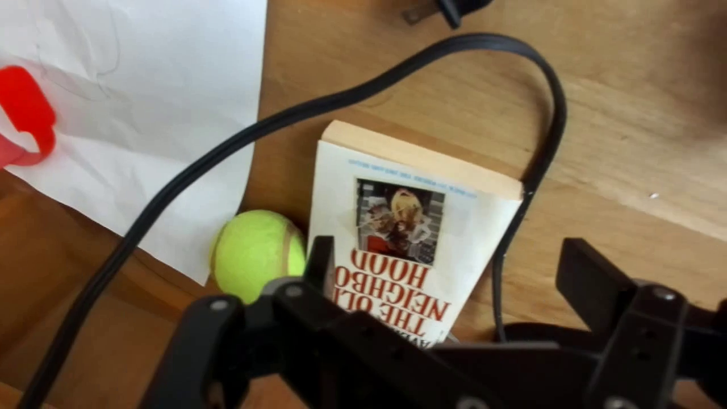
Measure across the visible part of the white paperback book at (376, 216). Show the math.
Real span ≈ 10.6 cm
Edges: (314, 185), (483, 270)
Apparent span = sqrt((483 - 314)^2 + (270 - 185)^2) = 189 px
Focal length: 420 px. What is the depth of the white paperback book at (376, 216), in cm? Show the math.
Distance from the camera = focal length * real span / apparent span = 420 * 10.6 / 189 = 23.6 cm
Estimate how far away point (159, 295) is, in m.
0.414
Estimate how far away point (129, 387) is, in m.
0.387
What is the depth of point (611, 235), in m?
0.214
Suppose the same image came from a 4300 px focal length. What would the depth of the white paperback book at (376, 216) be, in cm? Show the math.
Distance from the camera = focal length * real span / apparent span = 4300 * 10.6 / 189 = 241.2 cm
